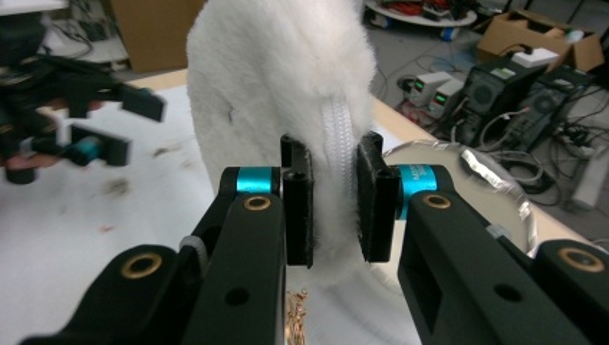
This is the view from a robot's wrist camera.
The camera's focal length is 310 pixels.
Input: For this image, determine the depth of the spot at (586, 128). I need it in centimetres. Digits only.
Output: 158.6
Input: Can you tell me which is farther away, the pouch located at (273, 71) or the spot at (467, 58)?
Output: spot at (467, 58)
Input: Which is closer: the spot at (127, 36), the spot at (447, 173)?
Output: spot at (447, 173)
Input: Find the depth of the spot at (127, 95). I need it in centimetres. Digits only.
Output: 27.9
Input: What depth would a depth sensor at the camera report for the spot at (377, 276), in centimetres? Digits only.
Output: 20.7
